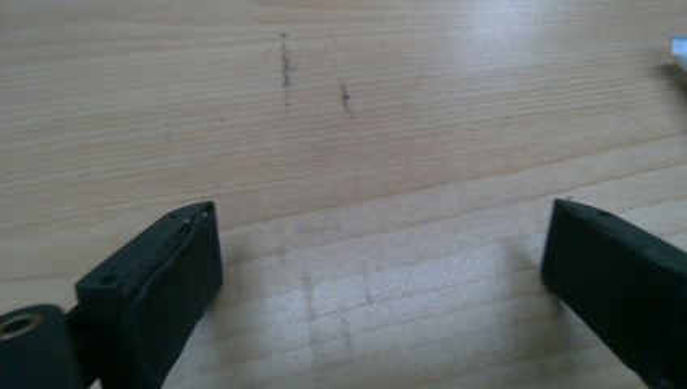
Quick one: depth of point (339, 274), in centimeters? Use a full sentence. Seen from the camera, point (339, 274) lies at a depth of 10.0 centimeters.
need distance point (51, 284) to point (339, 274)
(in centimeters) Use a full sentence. Measured in 3D, the distance from point (51, 284) to point (339, 274) is 8.4 centimeters.
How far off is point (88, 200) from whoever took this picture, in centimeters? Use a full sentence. The estimated depth of point (88, 200) from the camera is 11.3 centimeters.
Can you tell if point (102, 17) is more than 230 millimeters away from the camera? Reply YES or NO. NO.
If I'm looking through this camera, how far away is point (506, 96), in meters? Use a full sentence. From where the picture was taken, point (506, 96) is about 0.127 meters away.
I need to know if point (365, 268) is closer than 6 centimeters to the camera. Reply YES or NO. NO.
